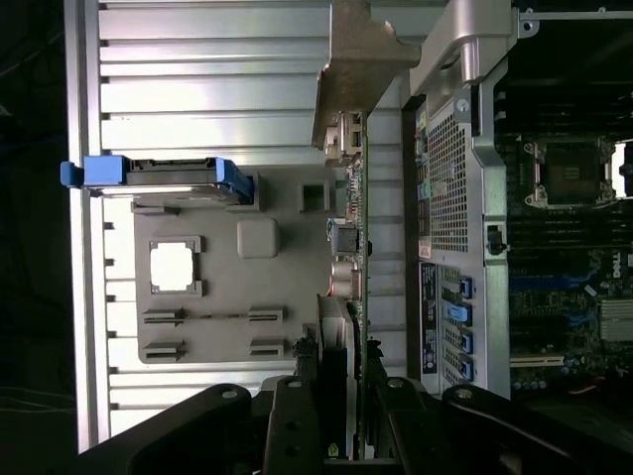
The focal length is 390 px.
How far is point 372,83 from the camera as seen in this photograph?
4.80 inches

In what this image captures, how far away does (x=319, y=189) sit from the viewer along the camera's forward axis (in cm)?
39.3

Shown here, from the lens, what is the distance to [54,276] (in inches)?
49.02

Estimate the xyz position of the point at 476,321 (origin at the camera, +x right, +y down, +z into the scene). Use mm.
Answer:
(114, 60, 277)

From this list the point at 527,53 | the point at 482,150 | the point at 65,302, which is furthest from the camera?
the point at 65,302

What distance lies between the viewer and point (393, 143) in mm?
428

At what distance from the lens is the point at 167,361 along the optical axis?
400 mm

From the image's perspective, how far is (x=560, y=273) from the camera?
0.413 metres

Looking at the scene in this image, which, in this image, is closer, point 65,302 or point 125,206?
point 125,206

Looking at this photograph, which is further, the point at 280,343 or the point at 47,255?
the point at 47,255

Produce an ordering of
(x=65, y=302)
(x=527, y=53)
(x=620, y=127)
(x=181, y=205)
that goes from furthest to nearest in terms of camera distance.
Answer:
(x=65, y=302)
(x=620, y=127)
(x=181, y=205)
(x=527, y=53)

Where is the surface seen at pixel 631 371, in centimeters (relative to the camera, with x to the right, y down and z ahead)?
(34.0, 14.5, 41.6)

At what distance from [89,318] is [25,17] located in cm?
135.1

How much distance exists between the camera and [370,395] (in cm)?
11.7

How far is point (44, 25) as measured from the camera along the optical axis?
125.9 centimetres

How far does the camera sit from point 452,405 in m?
0.098

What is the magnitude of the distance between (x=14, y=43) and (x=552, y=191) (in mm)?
1610

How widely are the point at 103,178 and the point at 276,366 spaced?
0.871ft

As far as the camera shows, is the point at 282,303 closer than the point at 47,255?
Yes

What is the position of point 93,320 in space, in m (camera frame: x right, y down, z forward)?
(-0.247, 0.093, 0.428)

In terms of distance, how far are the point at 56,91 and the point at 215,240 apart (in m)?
1.215

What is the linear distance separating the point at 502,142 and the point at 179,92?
0.353 m

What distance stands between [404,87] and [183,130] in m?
0.241
